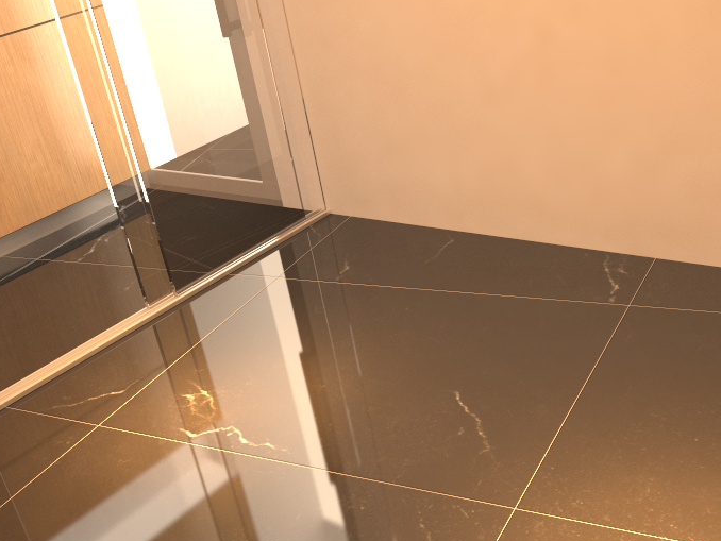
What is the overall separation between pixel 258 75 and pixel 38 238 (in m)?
1.53

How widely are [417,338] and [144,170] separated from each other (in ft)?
3.83

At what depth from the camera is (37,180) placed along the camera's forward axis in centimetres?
441

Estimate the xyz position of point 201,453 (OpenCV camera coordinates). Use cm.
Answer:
(-44, 51, 260)

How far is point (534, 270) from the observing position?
10.7 ft

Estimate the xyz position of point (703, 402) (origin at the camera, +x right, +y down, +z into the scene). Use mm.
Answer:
(874, 337, 2406)

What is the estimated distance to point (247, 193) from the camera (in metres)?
3.74

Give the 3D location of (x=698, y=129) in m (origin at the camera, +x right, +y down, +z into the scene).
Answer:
(1.02, -0.43, 2.90)

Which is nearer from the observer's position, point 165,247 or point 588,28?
point 588,28

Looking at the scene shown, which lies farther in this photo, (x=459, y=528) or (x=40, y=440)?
(x=40, y=440)

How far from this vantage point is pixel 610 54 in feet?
9.77

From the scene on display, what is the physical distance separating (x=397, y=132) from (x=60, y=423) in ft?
5.47

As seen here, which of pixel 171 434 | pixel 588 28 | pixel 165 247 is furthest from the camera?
pixel 165 247

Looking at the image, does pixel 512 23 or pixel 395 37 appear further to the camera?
pixel 395 37

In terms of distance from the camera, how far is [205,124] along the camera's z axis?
353cm

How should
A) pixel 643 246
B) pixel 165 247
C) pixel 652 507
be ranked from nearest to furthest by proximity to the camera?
pixel 652 507
pixel 643 246
pixel 165 247

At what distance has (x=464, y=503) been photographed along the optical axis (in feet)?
7.25

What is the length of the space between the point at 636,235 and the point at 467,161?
0.69 m

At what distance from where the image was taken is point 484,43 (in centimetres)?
325

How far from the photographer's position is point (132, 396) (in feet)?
9.69

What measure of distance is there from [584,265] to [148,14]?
5.66 ft

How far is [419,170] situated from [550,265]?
697 millimetres

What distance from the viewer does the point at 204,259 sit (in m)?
3.62
